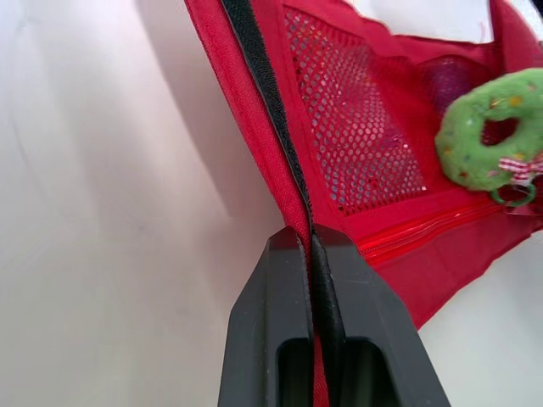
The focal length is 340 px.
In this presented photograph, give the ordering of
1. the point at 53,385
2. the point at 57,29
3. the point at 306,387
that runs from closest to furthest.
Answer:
the point at 306,387, the point at 53,385, the point at 57,29

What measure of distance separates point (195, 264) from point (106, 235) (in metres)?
0.030

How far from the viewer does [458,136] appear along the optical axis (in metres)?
0.178

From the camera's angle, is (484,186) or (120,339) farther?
(484,186)

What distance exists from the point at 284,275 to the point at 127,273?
5.7 cm

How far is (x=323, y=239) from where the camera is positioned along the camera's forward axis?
82mm

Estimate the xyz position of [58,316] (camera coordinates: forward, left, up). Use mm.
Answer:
(87, 57, -30)

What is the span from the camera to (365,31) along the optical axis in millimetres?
191

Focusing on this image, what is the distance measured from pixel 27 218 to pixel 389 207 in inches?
5.31

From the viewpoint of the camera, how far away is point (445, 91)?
209 millimetres

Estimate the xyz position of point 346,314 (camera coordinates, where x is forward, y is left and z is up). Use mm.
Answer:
(61, -14, -20)

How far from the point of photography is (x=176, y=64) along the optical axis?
134mm

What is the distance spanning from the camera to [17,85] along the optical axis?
0.100 metres

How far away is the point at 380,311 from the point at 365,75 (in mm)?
146

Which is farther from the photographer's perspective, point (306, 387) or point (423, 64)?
point (423, 64)

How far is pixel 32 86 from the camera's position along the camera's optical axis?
0.102m

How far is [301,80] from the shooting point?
0.477 feet

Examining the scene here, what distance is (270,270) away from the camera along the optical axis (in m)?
0.071

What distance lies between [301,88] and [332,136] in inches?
0.98

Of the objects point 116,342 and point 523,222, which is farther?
point 523,222

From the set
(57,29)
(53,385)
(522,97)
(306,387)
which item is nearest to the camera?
(306,387)

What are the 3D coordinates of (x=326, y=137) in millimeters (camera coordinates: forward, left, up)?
(144, -23, 29)

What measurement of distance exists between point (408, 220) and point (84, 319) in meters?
0.133
